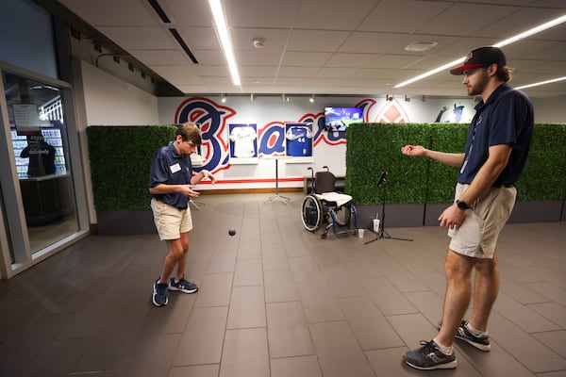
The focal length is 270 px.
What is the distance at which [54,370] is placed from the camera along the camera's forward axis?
5.38 feet

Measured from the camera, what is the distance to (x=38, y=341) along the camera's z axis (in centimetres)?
189

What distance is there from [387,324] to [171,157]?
213cm

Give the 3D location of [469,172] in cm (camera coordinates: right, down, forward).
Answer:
(103, -9, 148)

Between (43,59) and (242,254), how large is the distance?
3570 millimetres

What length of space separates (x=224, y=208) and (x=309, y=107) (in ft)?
12.2

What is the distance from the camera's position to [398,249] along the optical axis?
3.50 meters

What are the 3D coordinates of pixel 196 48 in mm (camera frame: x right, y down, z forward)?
(-1167, -1894, 3607)

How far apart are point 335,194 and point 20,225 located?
154 inches

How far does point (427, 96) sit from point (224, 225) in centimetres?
687

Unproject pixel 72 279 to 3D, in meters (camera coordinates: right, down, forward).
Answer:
(-2.19, 0.95, 2.77)

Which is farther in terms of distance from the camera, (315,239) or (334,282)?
(315,239)

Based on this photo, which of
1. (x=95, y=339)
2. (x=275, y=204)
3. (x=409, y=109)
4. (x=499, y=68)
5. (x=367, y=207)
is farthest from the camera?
(x=409, y=109)

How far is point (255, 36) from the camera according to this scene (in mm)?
3227

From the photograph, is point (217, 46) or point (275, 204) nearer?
point (217, 46)

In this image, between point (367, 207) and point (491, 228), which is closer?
point (491, 228)

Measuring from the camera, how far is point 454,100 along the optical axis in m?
7.84

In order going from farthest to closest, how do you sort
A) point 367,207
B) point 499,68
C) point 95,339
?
point 367,207
point 95,339
point 499,68

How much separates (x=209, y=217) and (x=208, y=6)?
360cm

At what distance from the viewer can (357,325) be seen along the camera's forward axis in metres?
2.01

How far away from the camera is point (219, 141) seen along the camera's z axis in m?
7.32

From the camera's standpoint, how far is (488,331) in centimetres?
195

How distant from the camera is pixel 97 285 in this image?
2.65m
